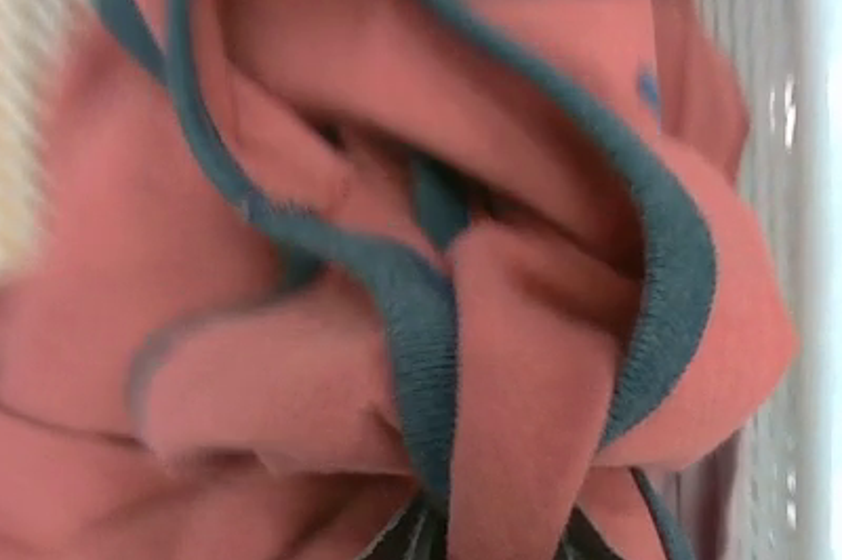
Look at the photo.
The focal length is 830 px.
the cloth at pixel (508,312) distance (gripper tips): 0.039 meters
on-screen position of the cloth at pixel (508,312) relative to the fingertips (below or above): above
